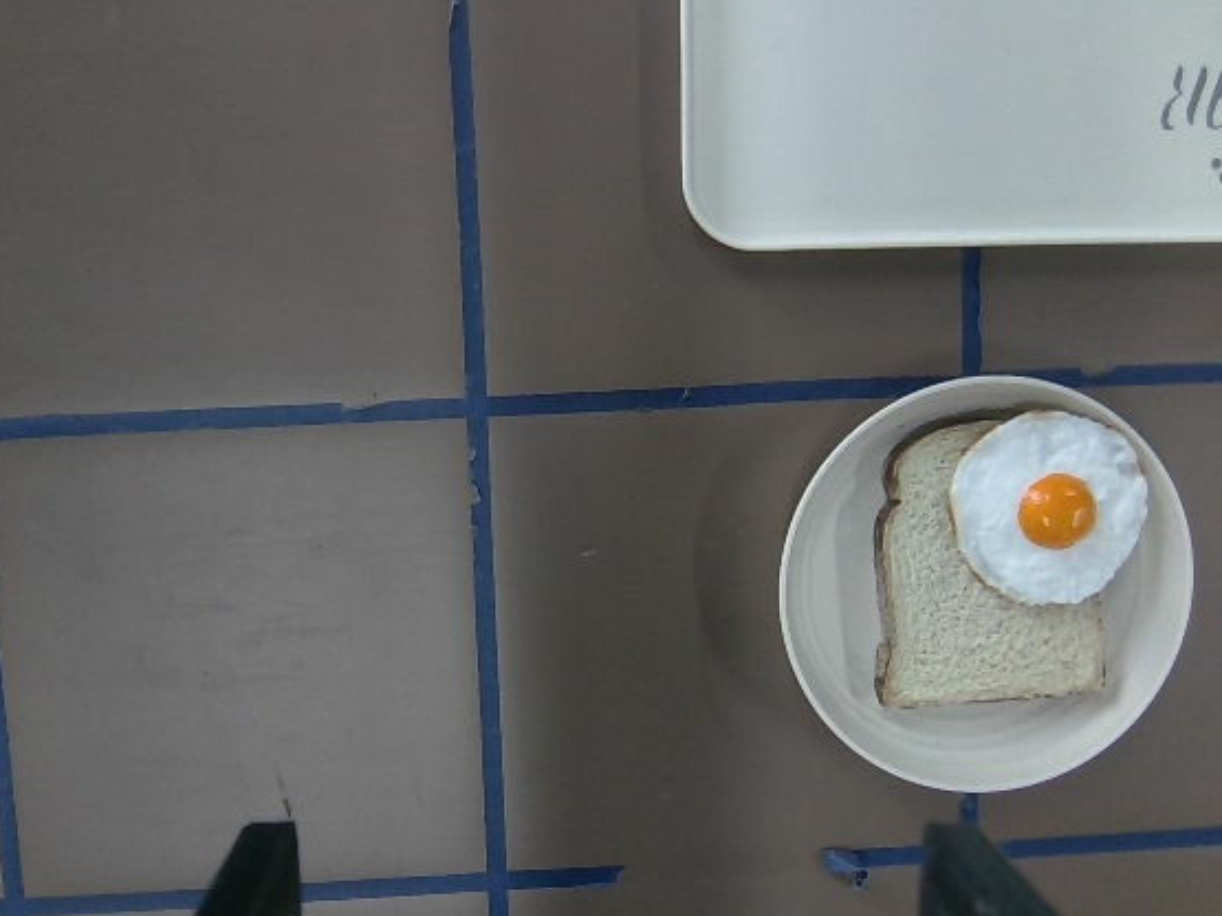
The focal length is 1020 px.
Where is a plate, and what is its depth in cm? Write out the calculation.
Position in the image: (985, 747)
Edges: (986, 377), (986, 791)
Apparent span = 791 − 377 = 414 px
Real span ≈ 19.9 cm
Distance from the camera = focal length × real span / apparent span = 1020 × 19.9 / 414 = 49.0 cm
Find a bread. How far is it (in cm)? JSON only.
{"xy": [961, 644], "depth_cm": 48.8}
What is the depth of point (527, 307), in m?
0.487
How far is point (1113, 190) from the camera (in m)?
0.487
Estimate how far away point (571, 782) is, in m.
0.511
